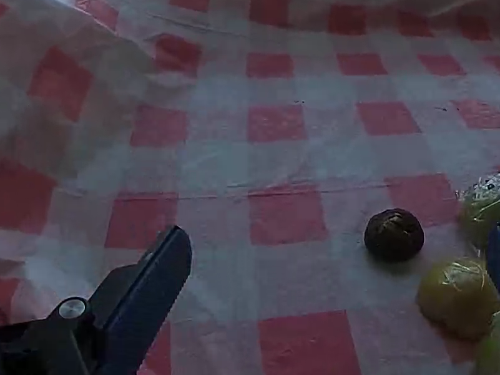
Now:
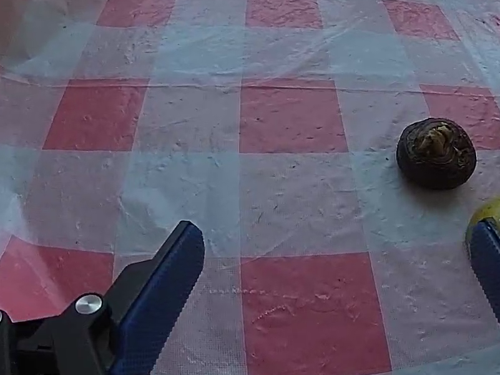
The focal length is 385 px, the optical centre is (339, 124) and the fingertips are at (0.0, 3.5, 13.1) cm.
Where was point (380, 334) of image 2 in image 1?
[354, 363]
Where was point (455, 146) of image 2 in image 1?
[405, 231]
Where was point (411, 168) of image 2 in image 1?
[374, 248]
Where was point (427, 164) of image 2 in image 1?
[384, 245]
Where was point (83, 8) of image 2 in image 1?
[118, 132]
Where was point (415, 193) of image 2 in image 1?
[378, 265]
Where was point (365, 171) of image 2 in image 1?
[342, 252]
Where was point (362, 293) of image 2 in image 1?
[341, 337]
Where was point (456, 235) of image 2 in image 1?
[410, 293]
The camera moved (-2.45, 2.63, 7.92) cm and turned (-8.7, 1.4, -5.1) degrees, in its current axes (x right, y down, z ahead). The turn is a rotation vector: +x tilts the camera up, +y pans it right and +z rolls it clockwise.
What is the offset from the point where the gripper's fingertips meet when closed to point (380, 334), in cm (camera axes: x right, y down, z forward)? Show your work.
In image 1: (354, 363)
Lens distortion: too large to triangulate
Depth: about 14.1 cm
Right of the camera: about 1.7 cm
Down from the camera: about 8.6 cm
From the fingertips = (right, down, depth) - fingertips = (1.7, 8.6, 14.1) - (0.0, 3.5, 13.1) = (1.7, 5.1, 1.0) cm
Would the fingertips close on that exact spot? no
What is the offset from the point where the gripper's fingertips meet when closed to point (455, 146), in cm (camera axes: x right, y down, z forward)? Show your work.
In image 1: (405, 231)
Lens distortion: small
With the camera's turn undone = (405, 231) rotated by (8.7, -1.4, 5.1) degrees = (387, 175)
Parallax in x = 387 - 455 = -68 px
Pixels from centre = 387 - 339 = 48 px
Depth = (focal length * move right - pixels from centre * move ahead) / parallax = (385 * (-2.45) - 48 * 7.92) / (-68) = (-943.25 - 380.16) / (-68) = -1323.41 / (-68) = 19.5 cm
Right of the camera: about 6.0 cm
Down from the camera: about 1.2 cm
From the fingertips = (right, down, depth) - fingertips = (6.0, 1.2, 19.5) - (0.0, 3.5, 13.1) = (6.0, -2.3, 6.4) cm
Would the fingertips close on that exact spot? no
